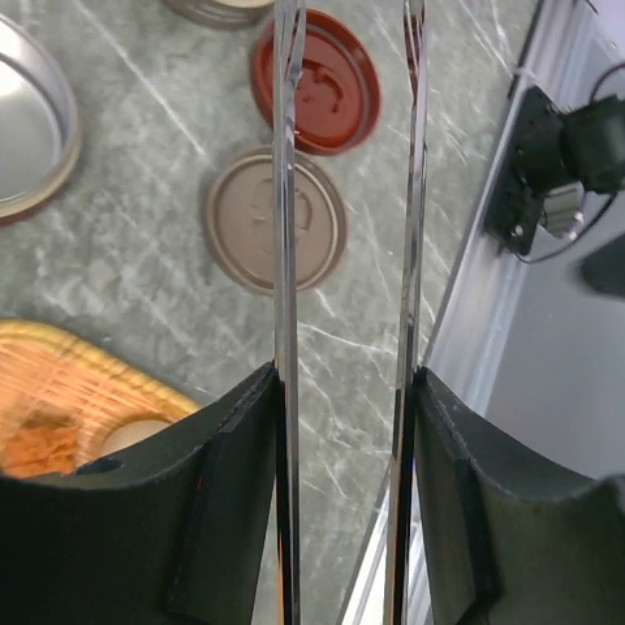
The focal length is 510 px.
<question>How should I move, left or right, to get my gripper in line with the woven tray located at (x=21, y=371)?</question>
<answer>left</answer>
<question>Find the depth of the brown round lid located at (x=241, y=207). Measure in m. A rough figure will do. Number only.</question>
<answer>0.39</answer>
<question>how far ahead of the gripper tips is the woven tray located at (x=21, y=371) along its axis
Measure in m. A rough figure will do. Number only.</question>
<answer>0.08</answer>
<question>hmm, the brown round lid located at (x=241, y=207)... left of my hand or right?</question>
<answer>left</answer>
